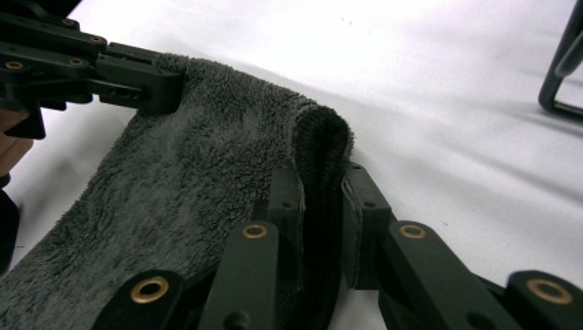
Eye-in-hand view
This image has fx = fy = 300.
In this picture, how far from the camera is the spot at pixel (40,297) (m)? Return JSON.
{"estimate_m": 0.129}
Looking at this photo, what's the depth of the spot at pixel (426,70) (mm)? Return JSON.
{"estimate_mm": 129}
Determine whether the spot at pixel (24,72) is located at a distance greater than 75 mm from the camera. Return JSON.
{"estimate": true}
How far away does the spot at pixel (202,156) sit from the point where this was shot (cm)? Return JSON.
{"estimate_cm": 12.9}
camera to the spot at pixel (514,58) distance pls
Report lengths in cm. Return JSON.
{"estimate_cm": 11.5}
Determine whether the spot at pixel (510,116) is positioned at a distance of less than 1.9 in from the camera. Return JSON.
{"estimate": false}
